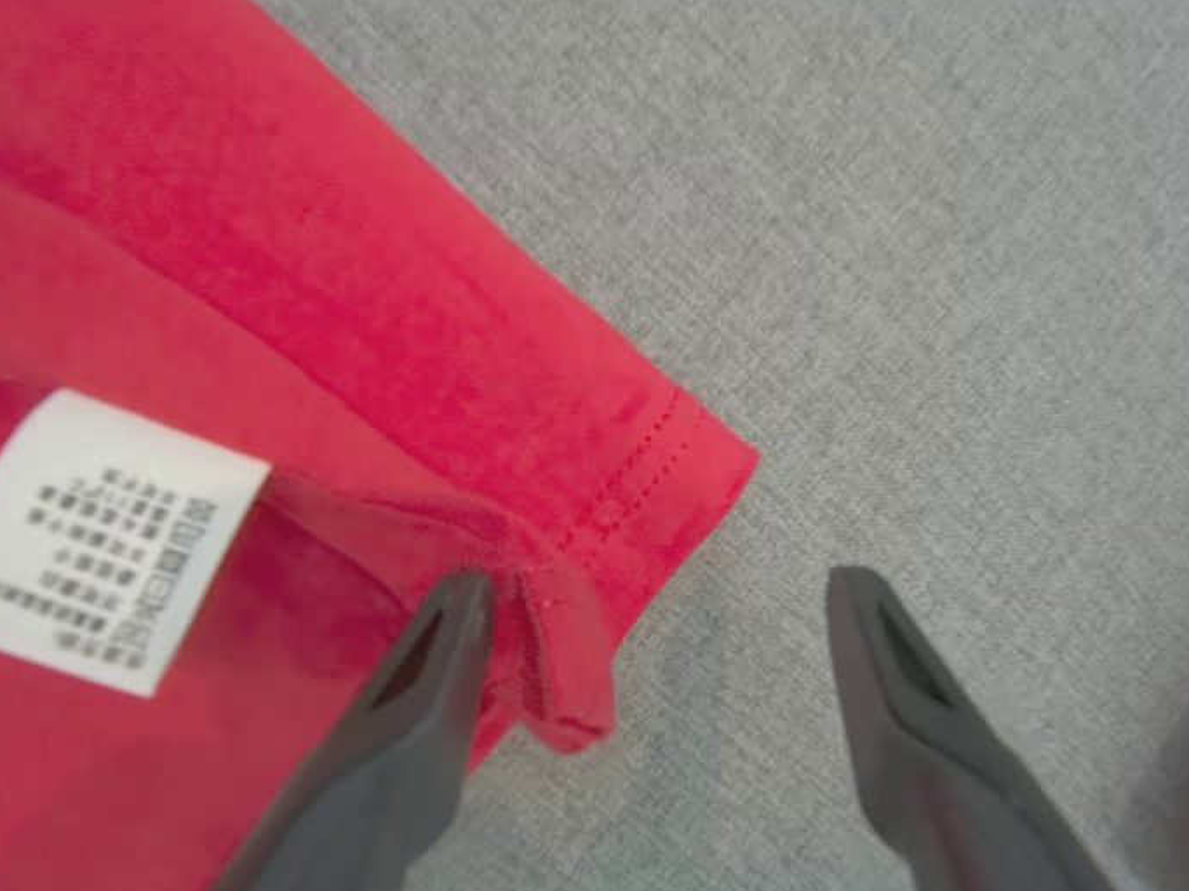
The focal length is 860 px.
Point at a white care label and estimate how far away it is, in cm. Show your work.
Pixel: (61, 580)
Edge pixels: (22, 658), (146, 419)
Size in the image = √((146 − 22)² + (658 − 419)²) = 269 px
Physical size ≈ 3.0 cm
Distance = focal length × physical size / size in the image = 860 × 3.0 / 269 = 9.6 cm
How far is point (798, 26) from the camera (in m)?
0.146
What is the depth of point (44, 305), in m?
0.106
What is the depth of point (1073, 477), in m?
0.167
